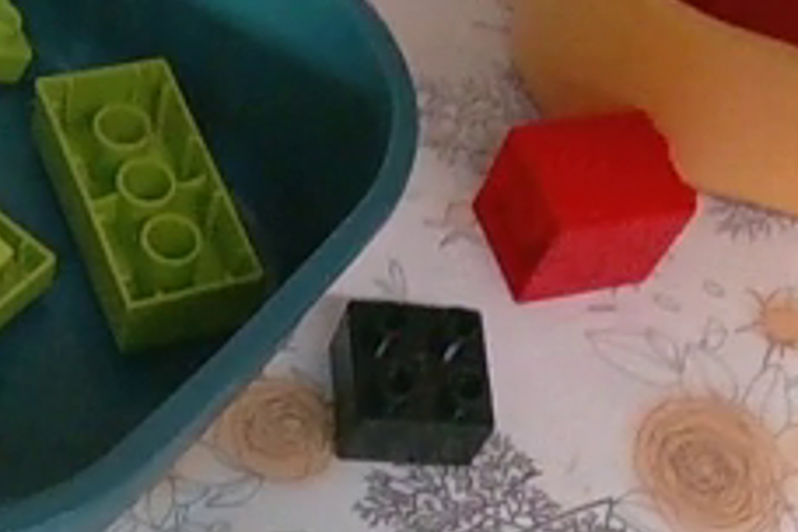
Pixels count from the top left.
**From the camera's view, which side of the red brick @ (582, 204) faces away from the black brick @ (411, 379), left or right, so a sideways reach there won't hit the black brick @ (411, 379)?**
Right

**Is it wrong to say that the black brick @ (411, 379) sits left of the red brick @ (582, 204) from the camera's point of view?**
No

**Moving your eyes downward from the top of the picture, which do you hit first: the black brick @ (411, 379) or the red brick @ (582, 204)?**
The red brick

